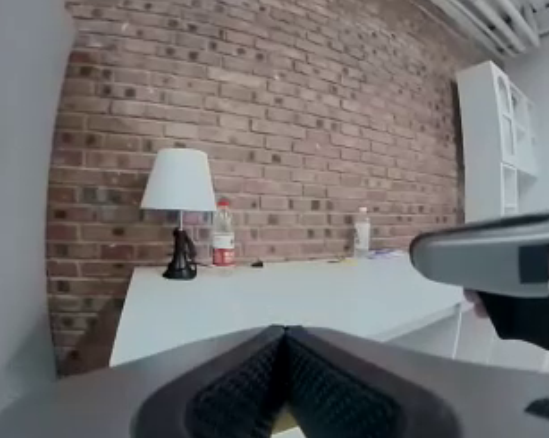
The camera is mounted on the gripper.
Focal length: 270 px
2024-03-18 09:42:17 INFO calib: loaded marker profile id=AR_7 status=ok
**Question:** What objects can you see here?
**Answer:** I can see a lamp, two bottles, a white table, a white cabinet and parts of a gripper.

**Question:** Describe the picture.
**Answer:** A white table stands against a brick wall, with a white-shaded lamp and a red-labelled bottle toward the left, another bottle farther right, and a dark gripper in the foreground.

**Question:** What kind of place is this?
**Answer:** It's an indoor room with a brick wall.

**Question:** Please determine how far apart the desk seen at (274, 297) and the spot at (346, 252) are.
**Answer:** 64.2 centimetres.

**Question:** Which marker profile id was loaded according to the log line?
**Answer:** The loaded marker profile id was AR_7.

